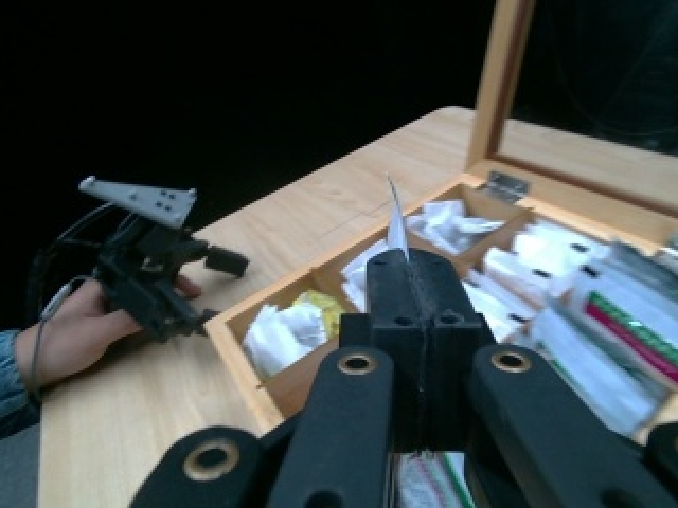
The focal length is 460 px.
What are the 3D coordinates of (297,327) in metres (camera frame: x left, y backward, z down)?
(0.026, -0.293, 0.046)

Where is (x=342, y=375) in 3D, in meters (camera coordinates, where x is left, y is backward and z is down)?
(-0.001, -0.068, 0.018)

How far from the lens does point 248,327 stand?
1.006 feet

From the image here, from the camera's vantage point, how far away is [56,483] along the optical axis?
331 millimetres

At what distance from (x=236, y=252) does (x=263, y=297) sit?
17.5cm

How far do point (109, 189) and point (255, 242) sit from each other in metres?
0.185

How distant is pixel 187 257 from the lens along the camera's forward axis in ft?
1.406

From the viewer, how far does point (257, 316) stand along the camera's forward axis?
309mm

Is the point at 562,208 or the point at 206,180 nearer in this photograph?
the point at 562,208

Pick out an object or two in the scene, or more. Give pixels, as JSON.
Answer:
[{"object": "packet", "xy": [397, 221]}]

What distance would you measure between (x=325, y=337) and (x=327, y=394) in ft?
0.728

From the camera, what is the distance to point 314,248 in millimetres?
480

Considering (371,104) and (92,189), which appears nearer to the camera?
(92,189)

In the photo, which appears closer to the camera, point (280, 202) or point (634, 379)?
point (634, 379)

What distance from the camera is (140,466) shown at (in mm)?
322

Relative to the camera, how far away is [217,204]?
929 millimetres

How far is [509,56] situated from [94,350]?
0.395m

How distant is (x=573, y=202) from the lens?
0.945ft
